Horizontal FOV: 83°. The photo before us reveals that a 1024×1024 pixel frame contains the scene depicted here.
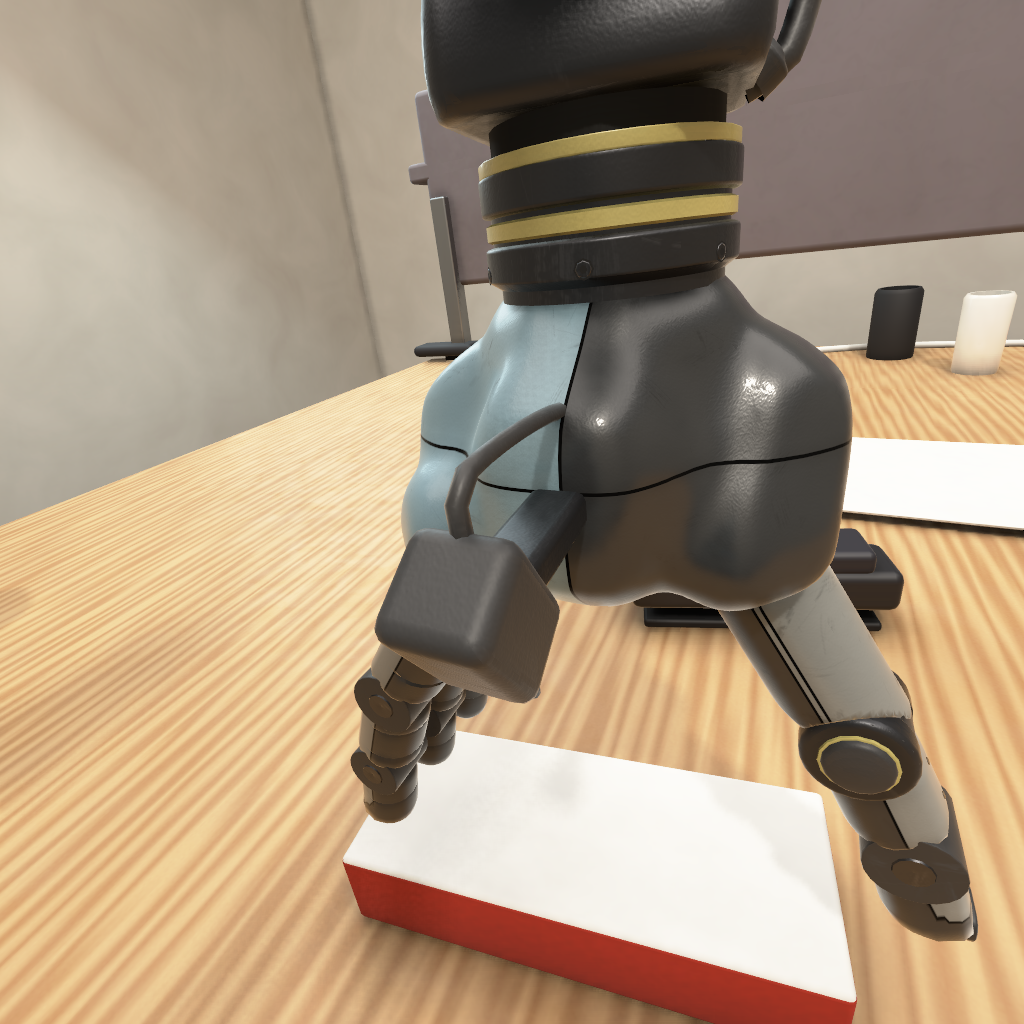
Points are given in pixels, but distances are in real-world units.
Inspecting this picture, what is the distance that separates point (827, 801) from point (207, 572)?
2.105 feet

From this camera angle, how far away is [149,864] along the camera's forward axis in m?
0.337

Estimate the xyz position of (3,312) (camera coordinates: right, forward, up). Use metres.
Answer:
(-1.583, 1.790, 0.621)

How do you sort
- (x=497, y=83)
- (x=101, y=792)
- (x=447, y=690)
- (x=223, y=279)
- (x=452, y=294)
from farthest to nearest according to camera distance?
(x=223, y=279), (x=452, y=294), (x=101, y=792), (x=447, y=690), (x=497, y=83)

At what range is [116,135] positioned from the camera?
2.029 m

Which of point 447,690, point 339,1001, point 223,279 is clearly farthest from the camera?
point 223,279

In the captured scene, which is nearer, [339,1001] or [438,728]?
[438,728]

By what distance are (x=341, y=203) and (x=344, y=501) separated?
9.137 ft

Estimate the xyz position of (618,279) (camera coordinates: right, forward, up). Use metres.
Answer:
(0.022, 0.117, 0.047)

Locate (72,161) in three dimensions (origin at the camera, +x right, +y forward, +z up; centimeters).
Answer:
(-146.6, 191.8, 116.9)

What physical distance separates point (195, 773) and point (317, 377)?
282.8cm

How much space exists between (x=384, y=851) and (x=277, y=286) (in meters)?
2.900

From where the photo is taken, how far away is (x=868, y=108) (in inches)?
46.61

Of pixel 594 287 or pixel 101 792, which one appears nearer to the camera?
pixel 594 287

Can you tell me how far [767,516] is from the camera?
0.391 ft

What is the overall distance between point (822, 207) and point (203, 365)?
227.5cm

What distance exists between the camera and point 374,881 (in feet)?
0.903

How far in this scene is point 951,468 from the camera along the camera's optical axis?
68.3 centimetres

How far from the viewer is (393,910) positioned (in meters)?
0.282

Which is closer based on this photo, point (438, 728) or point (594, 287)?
point (594, 287)

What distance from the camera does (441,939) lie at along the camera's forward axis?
0.280 m

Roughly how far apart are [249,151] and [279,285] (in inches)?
21.45

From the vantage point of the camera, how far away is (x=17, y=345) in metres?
1.829
